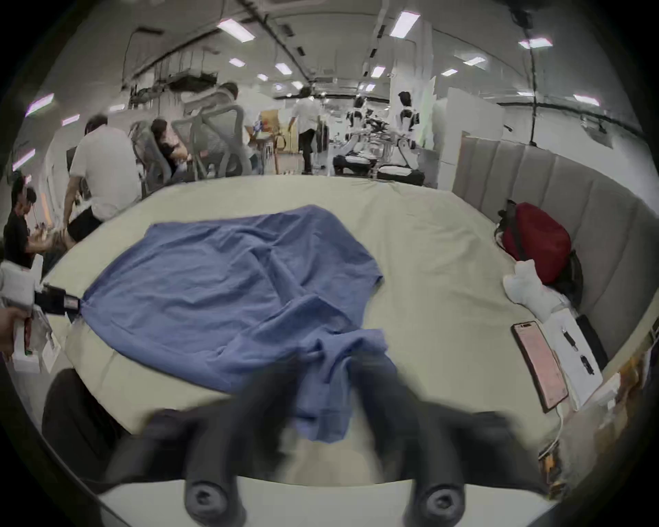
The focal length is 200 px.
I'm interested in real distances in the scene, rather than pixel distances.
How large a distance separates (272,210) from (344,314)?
43.0 centimetres

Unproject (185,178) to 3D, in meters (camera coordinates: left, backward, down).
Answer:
(1.293, -1.339, -0.765)

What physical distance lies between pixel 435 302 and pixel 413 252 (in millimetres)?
141

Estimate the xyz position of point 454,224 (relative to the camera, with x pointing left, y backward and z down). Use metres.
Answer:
(-0.391, -0.525, -0.122)

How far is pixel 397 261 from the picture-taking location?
0.359 m

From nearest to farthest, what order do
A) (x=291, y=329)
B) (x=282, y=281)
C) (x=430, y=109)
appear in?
1. (x=291, y=329)
2. (x=282, y=281)
3. (x=430, y=109)

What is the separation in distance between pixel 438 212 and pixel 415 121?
96.81 inches

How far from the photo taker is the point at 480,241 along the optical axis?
447 millimetres

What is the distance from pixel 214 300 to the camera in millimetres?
252

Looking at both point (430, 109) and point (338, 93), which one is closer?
point (430, 109)

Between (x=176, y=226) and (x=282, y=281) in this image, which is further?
(x=176, y=226)

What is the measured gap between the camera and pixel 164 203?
698mm

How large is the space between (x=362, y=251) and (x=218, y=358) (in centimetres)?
27.6

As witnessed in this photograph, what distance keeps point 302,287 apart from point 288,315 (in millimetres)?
75

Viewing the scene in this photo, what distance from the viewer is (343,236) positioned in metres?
0.356

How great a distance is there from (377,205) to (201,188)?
0.906 m

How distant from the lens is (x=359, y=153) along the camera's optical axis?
337.5 cm

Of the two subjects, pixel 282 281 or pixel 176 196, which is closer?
pixel 282 281

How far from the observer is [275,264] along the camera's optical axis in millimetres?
298

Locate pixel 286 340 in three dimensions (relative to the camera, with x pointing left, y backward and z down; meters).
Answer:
(0.050, -0.210, 0.088)

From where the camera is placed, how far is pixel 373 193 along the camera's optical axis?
732mm

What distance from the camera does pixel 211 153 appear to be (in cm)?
99.2

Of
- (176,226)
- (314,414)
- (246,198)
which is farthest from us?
(246,198)
